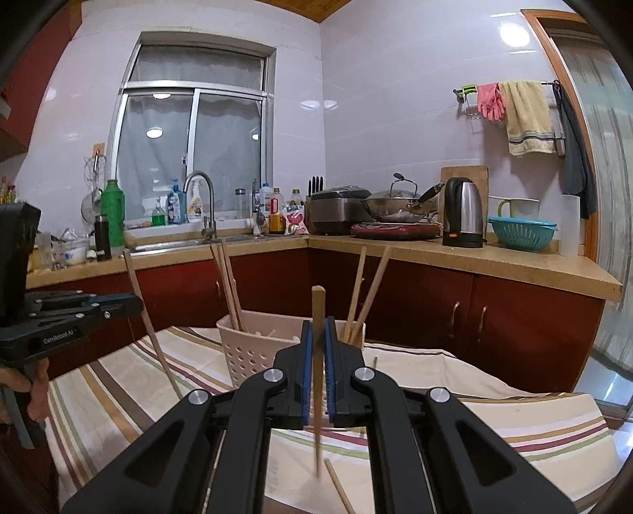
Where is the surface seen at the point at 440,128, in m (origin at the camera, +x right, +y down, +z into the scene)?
(0.632, -0.717, 0.983)

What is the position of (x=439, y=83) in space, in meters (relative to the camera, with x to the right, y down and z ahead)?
(0.654, -0.988, 0.894)

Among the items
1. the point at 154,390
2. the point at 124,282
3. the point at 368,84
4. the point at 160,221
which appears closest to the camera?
the point at 154,390

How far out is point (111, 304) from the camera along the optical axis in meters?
0.14

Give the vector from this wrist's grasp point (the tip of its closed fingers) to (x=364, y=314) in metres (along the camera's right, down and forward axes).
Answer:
(0.057, 0.022, 0.161)

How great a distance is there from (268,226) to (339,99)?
1129 mm

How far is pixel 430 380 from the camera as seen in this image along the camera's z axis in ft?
1.22

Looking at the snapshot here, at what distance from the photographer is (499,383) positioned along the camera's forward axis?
1.118ft

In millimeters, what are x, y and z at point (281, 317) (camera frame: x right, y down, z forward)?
(-49, 68, 324)

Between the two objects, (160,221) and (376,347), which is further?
(160,221)

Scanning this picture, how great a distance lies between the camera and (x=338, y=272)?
0.94 metres

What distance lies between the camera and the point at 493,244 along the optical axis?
0.74m

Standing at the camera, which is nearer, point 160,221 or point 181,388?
point 181,388

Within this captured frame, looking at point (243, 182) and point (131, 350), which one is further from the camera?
point (243, 182)

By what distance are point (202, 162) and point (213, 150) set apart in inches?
4.78

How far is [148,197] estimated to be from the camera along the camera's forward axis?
1221mm

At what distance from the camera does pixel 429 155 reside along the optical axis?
3.538 ft

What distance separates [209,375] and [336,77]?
2.05m

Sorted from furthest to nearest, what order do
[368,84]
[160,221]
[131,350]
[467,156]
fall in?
[368,84]
[160,221]
[467,156]
[131,350]

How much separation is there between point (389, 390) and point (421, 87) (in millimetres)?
1501

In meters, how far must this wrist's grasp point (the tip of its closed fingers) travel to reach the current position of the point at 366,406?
0.06

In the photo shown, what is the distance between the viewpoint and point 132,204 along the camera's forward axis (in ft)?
3.83

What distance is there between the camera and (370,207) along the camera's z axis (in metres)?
0.99

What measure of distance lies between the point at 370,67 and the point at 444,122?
73.4cm

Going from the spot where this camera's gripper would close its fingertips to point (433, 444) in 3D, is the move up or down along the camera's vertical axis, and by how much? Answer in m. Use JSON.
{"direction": "down", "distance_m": 0.017}

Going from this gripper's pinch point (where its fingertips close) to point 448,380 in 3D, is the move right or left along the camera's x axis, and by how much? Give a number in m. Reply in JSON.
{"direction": "right", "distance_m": 0.242}

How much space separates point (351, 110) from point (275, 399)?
71.15 inches
